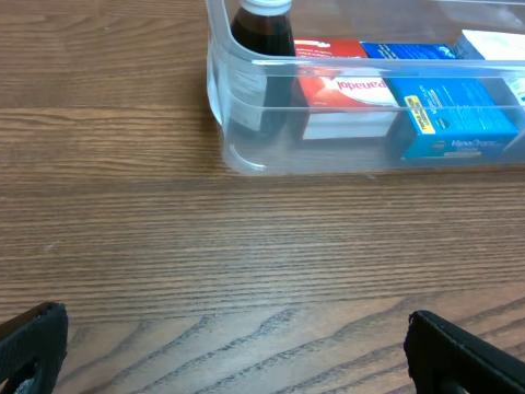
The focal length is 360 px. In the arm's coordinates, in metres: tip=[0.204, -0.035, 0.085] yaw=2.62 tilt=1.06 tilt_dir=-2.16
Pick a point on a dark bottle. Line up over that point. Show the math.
Dark bottle: pixel (261, 32)
Where the gripper would land: (209, 375)
Error right in the image ≈ 0.015 m
Error up in the image ≈ 0.166 m
Image right, in the arm's axes = (cos(yaw), sin(yaw)) = (cos(2.62), sin(2.62)) = (-0.867, 0.498)
Image up, in the arm's axes = (-sin(yaw), cos(yaw)) = (-0.498, -0.867)
Move = error right × image right + error up × image up = 0.015 × (-0.867, 0.498) + 0.166 × (-0.498, -0.867) = (-0.096, -0.136) m
Target = tip + move = (0.204, -0.035) + (-0.096, -0.136) = (0.108, -0.171) m
Length of the move = √((-0.096)² + (-0.136)²) = 0.166 m
Lined up before the move (within 0.02 m)? 0.166 ≥ 0.02, so no
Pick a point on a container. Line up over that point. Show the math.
Container: pixel (369, 21)
Where the gripper would land: (209, 375)
Error right in the image ≈ 0.114 m
Error up in the image ≈ 0.258 m
Image right, in the arm's axes = (cos(yaw), sin(yaw)) = (cos(2.62), sin(2.62)) = (-0.867, 0.498)
Image up, in the arm's axes = (-sin(yaw), cos(yaw)) = (-0.498, -0.867)
Move = error right × image right + error up × image up = 0.114 × (-0.867, 0.498) + 0.258 × (-0.498, -0.867) = (-0.227, -0.167) m
Target = tip + move = (0.204, -0.035) + (-0.227, -0.167) = (-0.023, -0.202) m
Length of the move = √((-0.227)² + (-0.167)²) = 0.282 m
Lined up before the move (within 0.02 m)? 0.282 ≥ 0.02, so no
